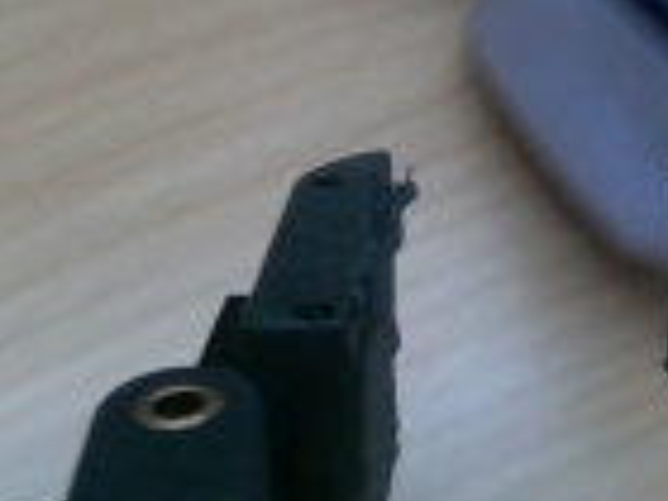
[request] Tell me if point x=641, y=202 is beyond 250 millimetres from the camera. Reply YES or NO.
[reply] NO
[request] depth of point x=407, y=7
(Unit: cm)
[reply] 21.5 centimetres
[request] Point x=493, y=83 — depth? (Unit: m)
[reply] 0.196 metres
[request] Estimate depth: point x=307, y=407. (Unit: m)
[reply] 0.078 metres
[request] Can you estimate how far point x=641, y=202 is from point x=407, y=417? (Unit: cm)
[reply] 5.3 centimetres
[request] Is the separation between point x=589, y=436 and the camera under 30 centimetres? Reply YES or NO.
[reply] YES
